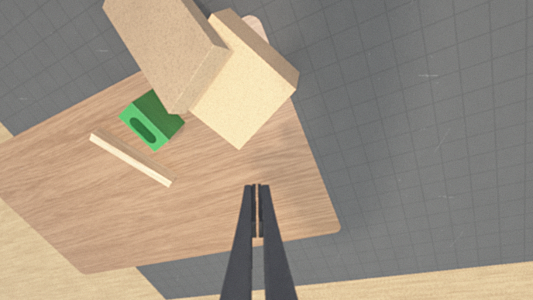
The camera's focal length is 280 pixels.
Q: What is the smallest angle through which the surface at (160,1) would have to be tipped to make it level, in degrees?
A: 32°
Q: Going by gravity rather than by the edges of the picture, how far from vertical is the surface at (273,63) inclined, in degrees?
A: 1°
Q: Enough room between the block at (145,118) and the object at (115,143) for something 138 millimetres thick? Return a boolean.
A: false
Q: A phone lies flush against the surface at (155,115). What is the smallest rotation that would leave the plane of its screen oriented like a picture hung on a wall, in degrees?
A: 0°
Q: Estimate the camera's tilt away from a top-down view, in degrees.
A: 31°
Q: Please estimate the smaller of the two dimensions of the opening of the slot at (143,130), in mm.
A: 16 millimetres
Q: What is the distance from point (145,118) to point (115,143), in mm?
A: 121 millimetres
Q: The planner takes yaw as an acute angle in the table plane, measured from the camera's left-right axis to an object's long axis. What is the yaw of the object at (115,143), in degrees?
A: 34°
